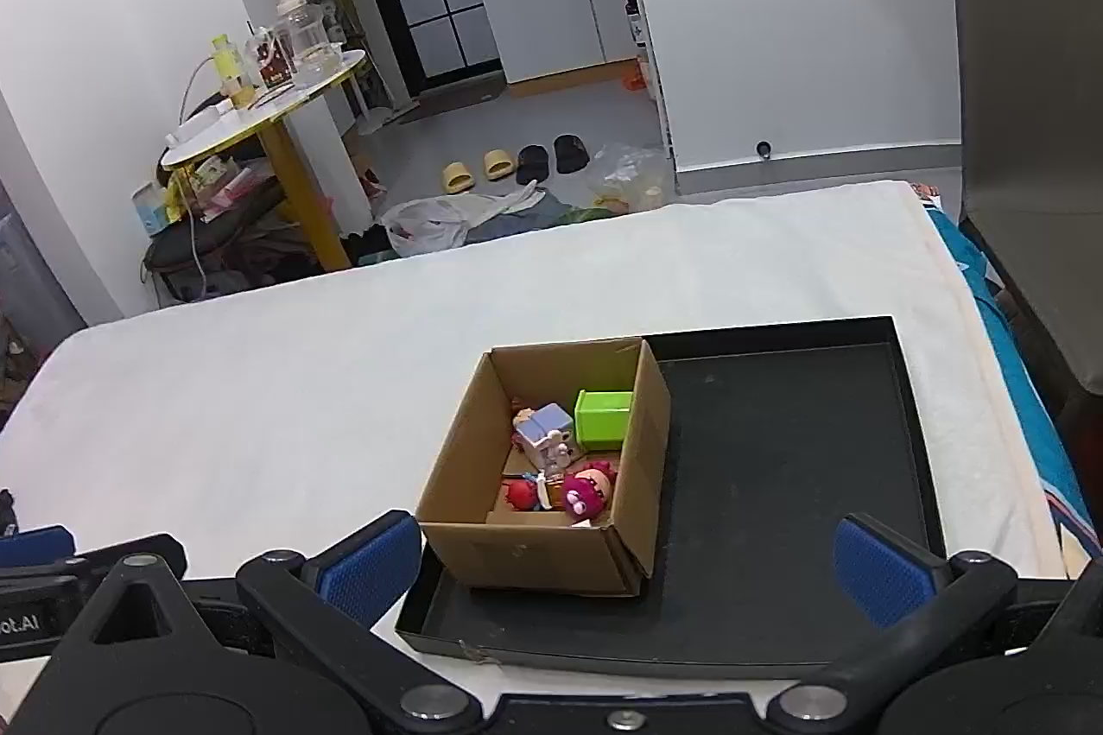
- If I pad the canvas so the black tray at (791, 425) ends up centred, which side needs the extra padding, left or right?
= right
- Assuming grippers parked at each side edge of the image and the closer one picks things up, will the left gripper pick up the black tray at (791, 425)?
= no
